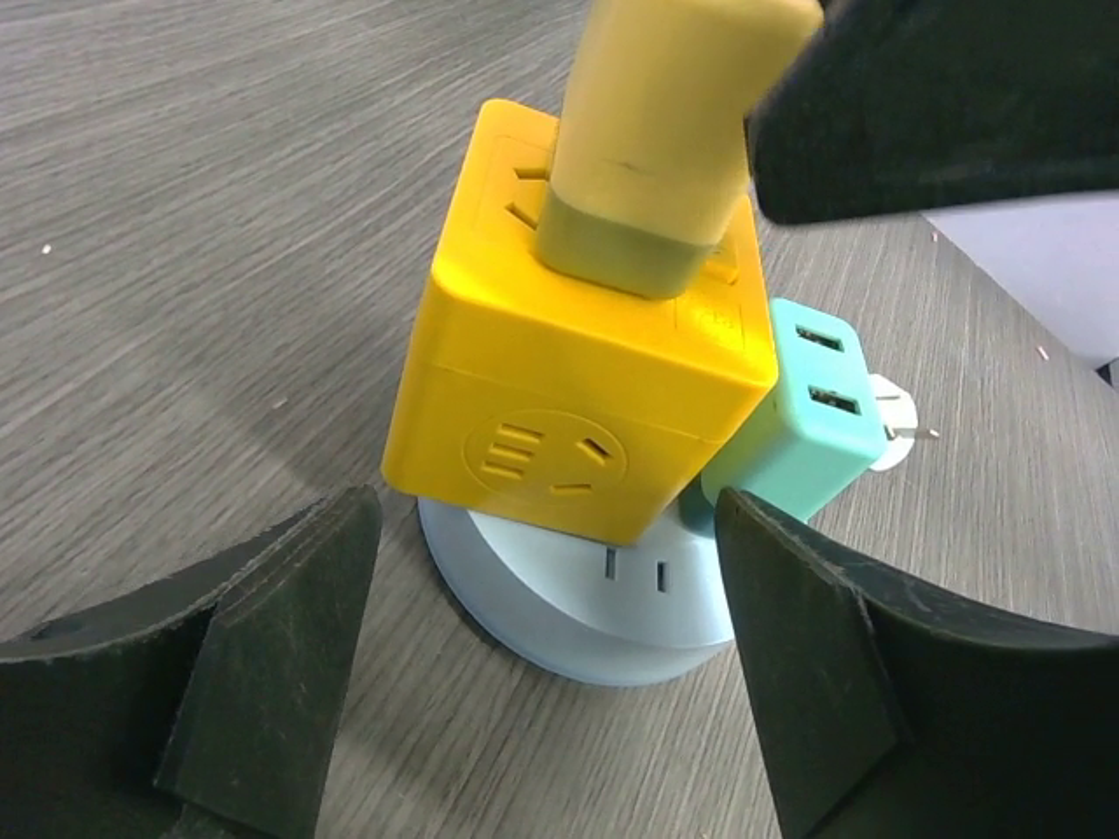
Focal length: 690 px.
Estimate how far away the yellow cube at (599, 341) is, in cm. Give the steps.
Actual span ≈ 5.8 cm
Endpoints: (426, 287), (765, 393)
Span in the image = √((765 − 426)² + (393 − 287)²) = 355 px
Depth = focal length × actual span / span in the image = 690 × 5.8 / 355 = 11.3 cm
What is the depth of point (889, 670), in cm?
7.4
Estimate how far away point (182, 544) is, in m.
0.144
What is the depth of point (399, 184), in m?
0.231
